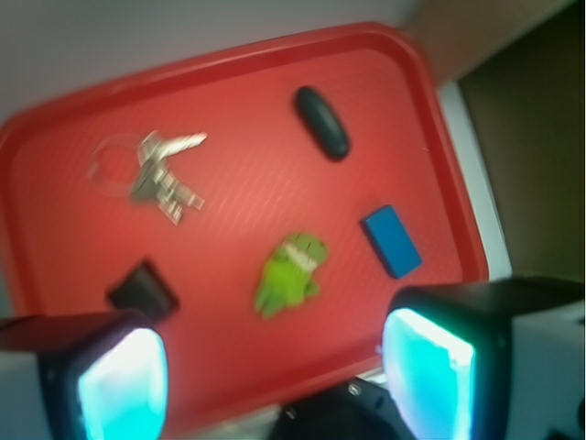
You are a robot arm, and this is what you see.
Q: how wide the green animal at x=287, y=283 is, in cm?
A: About 4.4 centimetres across.
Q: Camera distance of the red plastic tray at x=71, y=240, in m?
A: Close to 0.245 metres.
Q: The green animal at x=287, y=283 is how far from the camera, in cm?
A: Roughly 23.2 centimetres from the viewpoint.
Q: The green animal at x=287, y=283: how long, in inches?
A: It's 2.4 inches long.
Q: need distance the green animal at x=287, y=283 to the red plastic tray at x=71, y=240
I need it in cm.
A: The distance is about 18.4 centimetres.
